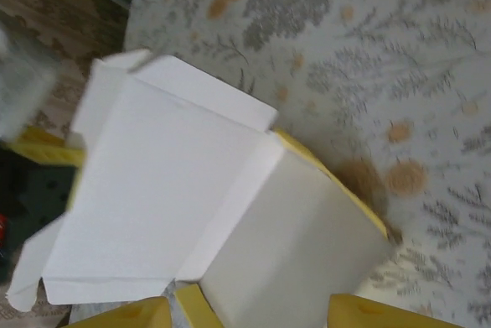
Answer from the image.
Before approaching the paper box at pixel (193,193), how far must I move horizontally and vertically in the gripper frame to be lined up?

Left: 0.046 meters, down: 0.058 meters.

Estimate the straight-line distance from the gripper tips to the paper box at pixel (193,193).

0.209 meters.

